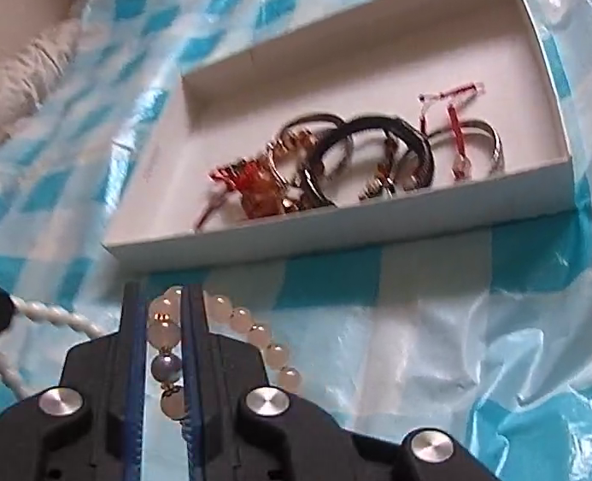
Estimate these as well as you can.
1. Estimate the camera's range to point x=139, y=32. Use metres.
0.700 m
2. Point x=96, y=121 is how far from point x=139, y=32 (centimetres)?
23.2 cm
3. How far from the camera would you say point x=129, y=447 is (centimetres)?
7.3 cm
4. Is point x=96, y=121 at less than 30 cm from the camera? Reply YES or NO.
NO
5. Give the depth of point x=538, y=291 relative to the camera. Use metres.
0.215 m
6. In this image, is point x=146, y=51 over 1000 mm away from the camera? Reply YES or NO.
NO
